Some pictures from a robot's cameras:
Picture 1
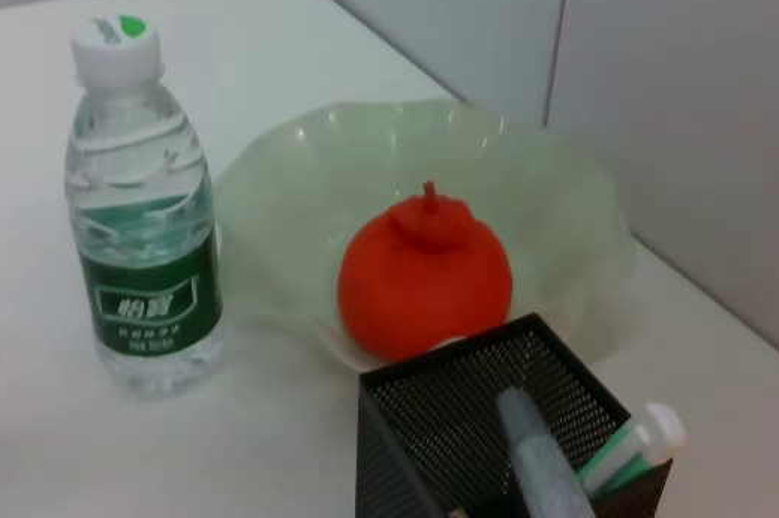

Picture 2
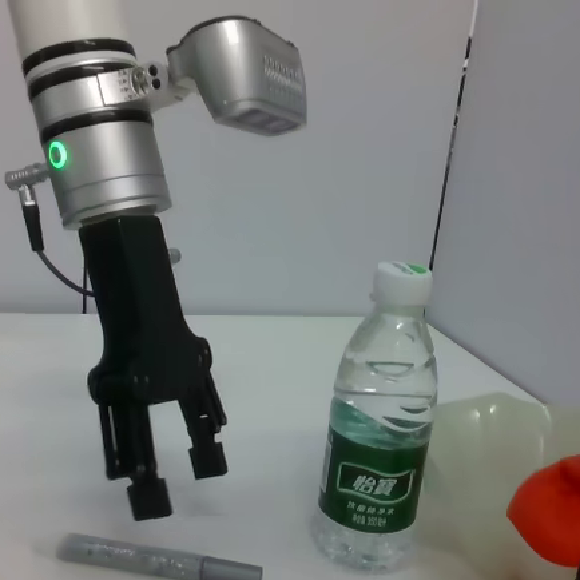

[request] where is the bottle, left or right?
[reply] right
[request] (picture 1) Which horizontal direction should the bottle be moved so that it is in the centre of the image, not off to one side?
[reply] right
